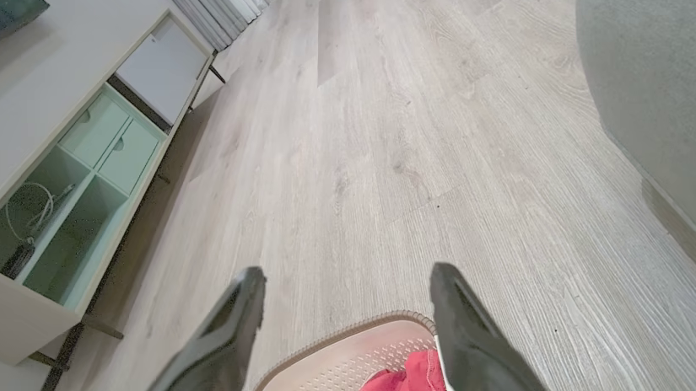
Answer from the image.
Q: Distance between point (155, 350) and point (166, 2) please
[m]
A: About 3.18 m.
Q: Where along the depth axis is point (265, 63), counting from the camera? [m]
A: About 2.43 m.
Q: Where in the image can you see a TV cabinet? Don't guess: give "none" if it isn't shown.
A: (57, 220)
